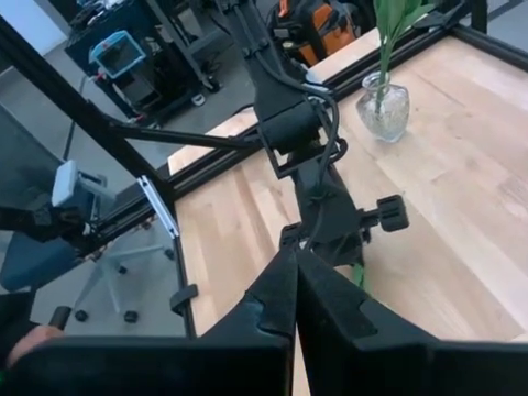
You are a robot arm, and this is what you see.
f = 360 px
Jaw opening for the vase? Measure in centimetres. Reply in plain English.
Answer:
To grasp the vase, the gripper must open about 9.1 cm.
Checking: how far is the vase from my camera right now? Measure in centimetres. Reply in plain English.
Answer:
In camera coordinates, the vase has a depth of 60.8 cm.
